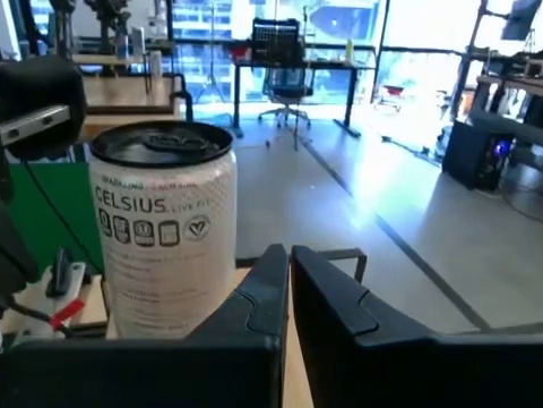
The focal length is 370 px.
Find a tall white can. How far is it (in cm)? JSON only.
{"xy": [162, 162], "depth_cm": 12.8}
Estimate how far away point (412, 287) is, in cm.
184.9
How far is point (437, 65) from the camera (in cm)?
396.2
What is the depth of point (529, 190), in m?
2.957
